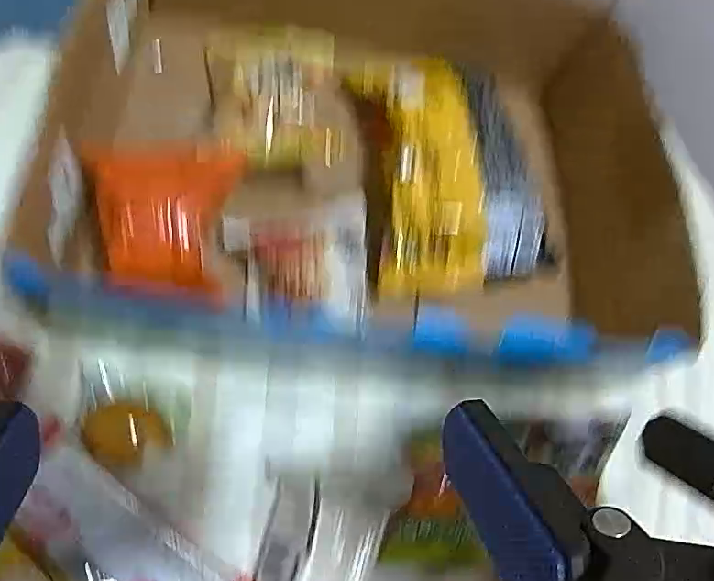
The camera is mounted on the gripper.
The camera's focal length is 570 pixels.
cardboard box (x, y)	x=625, y=213
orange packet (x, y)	x=162, y=222
